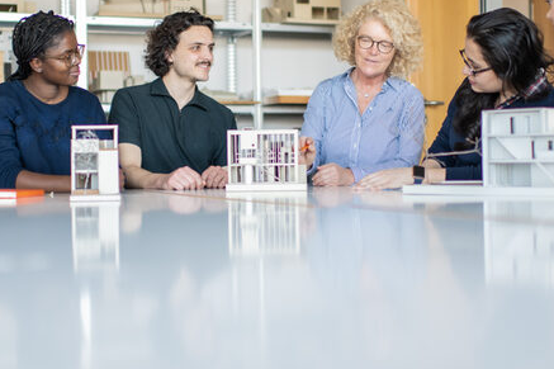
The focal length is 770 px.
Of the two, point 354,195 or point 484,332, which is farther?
point 354,195

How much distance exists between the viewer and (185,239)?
28.0 inches

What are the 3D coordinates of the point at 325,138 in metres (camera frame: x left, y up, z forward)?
(-0.17, 0.16, 2.74)

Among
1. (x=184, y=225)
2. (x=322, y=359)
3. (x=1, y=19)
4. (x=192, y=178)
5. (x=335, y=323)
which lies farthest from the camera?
(x=1, y=19)

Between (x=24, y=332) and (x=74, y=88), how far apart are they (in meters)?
2.55

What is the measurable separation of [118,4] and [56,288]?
4220 mm

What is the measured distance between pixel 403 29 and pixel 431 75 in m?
1.93

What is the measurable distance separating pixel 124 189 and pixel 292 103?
7.94ft

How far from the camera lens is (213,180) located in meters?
2.22

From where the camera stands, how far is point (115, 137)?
1703 mm

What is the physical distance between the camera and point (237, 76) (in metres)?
4.99

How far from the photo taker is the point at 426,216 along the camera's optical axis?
0.94 m

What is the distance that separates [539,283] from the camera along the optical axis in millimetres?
414

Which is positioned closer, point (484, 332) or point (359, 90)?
point (484, 332)

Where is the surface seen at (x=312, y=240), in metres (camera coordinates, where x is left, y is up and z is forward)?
(-0.03, -0.05, 0.68)

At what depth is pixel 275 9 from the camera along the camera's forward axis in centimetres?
486

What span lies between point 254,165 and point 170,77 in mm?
1089

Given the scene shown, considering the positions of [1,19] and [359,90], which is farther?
[1,19]

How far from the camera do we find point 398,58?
114 inches

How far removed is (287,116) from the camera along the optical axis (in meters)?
5.12

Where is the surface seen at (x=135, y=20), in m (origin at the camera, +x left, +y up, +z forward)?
(0.82, 0.94, 4.37)

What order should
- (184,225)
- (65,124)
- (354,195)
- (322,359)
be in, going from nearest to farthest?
(322,359) → (184,225) → (354,195) → (65,124)

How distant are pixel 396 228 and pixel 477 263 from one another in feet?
0.90
